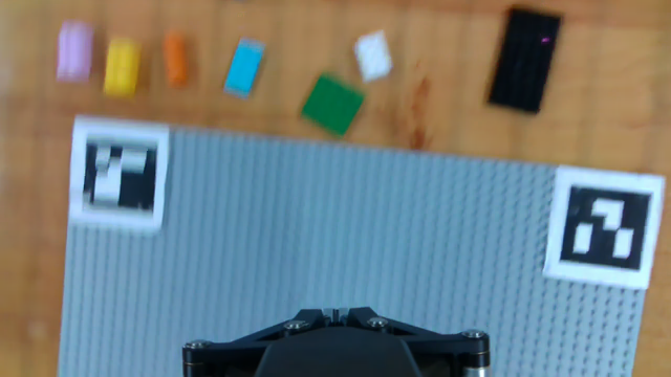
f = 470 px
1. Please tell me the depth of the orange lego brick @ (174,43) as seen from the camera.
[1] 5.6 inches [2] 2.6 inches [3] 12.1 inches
3
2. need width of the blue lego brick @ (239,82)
0.6 inches.
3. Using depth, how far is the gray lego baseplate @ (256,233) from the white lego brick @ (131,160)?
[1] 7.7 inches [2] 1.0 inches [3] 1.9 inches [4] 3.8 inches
4
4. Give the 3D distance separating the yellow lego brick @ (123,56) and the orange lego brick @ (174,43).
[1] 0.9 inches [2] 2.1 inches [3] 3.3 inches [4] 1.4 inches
4
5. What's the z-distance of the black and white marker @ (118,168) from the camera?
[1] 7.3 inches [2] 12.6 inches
2
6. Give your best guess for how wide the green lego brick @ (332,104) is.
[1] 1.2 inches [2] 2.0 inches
1
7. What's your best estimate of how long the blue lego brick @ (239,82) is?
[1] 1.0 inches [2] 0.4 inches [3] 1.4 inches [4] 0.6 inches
3
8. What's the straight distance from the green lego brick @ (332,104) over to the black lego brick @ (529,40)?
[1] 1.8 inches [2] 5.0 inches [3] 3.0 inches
2
